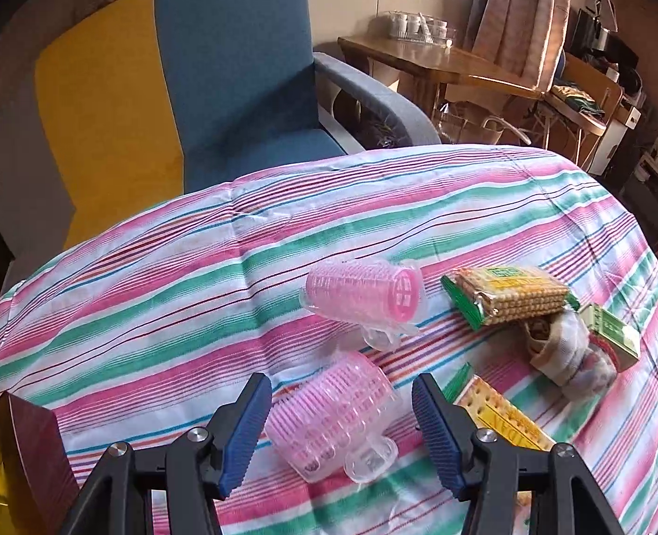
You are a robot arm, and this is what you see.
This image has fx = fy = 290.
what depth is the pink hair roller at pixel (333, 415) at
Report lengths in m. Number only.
0.121
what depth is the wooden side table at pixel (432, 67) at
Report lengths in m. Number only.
0.515
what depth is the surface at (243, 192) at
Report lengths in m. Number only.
0.256
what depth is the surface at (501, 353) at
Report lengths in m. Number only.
0.166
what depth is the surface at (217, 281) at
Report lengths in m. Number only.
0.199
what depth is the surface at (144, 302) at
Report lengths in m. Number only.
0.187
